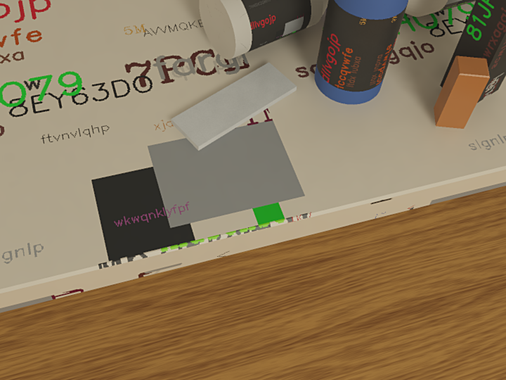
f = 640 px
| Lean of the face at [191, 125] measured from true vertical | 90° |
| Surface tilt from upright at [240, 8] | 57° |
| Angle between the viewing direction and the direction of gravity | 34° |
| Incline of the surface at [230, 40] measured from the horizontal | 90° |
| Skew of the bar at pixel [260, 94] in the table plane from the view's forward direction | 45° |
